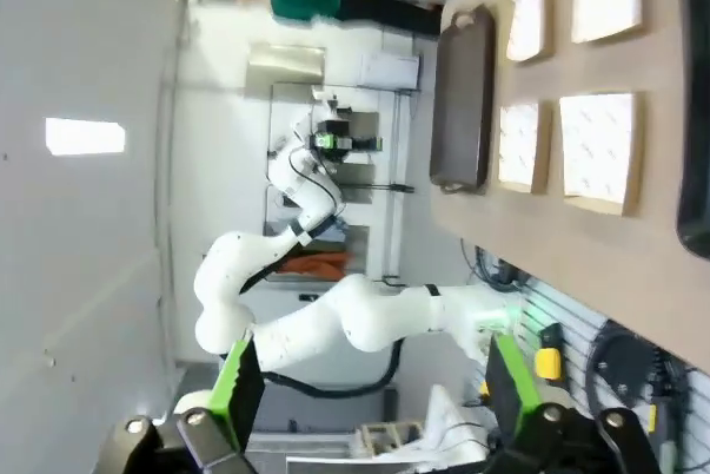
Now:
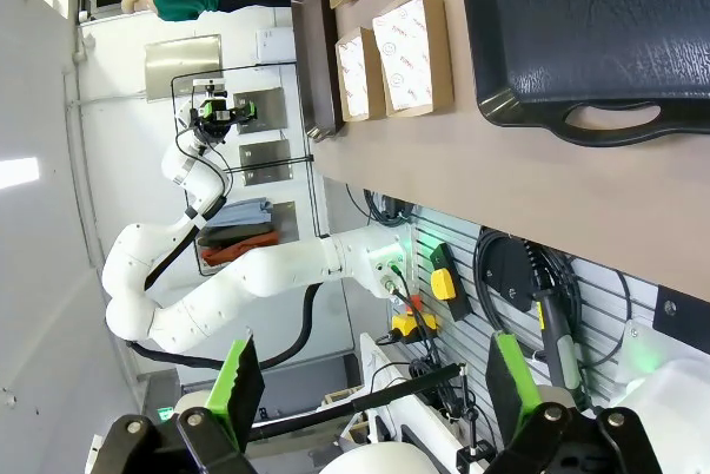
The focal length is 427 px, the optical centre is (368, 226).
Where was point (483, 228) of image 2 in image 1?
[609, 321]
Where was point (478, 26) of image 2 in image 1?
[692, 150]
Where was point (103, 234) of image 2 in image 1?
[174, 219]
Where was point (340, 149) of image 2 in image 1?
[472, 206]
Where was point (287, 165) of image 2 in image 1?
[369, 190]
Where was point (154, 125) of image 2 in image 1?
[247, 124]
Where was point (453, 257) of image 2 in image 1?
[563, 339]
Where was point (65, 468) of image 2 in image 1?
[84, 437]
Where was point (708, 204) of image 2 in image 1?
out of view
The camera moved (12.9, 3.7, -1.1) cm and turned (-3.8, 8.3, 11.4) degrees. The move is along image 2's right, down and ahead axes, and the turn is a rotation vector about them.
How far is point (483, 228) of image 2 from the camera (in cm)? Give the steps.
Same point in image 1: (609, 321)
Lens distortion: too large to triangulate
Estimated depth ≈ 67.5 cm
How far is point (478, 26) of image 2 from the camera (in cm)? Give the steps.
Same point in image 1: (692, 150)
Lens distortion: too large to triangulate
Estimated depth ≈ 35.1 cm
